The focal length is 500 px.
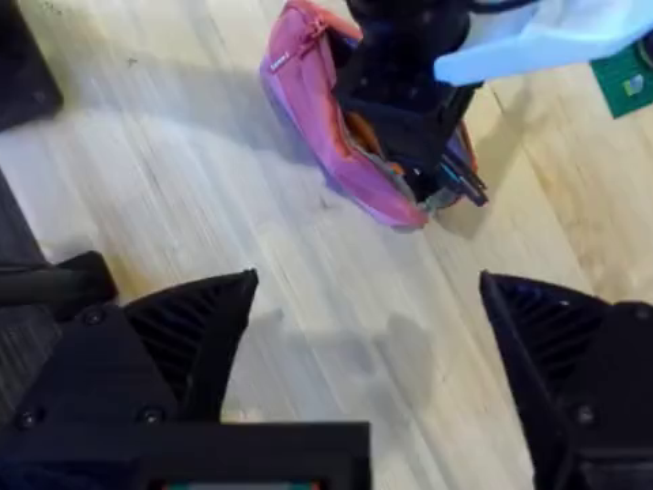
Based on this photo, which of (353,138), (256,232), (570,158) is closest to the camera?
(353,138)

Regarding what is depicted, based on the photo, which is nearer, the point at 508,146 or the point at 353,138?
the point at 353,138

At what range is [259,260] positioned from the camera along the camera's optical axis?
1.528 ft

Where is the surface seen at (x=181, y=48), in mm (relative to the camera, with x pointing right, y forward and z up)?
(-134, 471, 183)

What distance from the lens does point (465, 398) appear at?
1.563ft

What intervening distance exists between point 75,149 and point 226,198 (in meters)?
0.136

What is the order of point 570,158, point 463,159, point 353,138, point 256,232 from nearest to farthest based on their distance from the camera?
point 463,159, point 353,138, point 256,232, point 570,158

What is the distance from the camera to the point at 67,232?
0.451 metres

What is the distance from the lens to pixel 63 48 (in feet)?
1.511

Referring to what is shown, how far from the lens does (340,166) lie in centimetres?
40.7

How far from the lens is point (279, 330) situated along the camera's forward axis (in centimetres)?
46.4

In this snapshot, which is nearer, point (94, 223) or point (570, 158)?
point (94, 223)

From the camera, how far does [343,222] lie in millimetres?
476

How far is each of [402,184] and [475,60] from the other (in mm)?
180

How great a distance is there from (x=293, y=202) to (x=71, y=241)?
195mm

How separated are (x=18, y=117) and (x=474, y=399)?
1.584 feet

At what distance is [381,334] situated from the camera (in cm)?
47.3

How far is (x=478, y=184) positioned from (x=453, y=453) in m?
0.263

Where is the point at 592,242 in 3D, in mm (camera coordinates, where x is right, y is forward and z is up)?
(276, 499, 2)

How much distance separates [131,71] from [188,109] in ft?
0.198

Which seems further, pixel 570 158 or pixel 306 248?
pixel 570 158

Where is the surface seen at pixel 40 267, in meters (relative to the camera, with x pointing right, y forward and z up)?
(-0.196, 0.358, -0.015)

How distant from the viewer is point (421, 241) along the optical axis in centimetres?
48.2
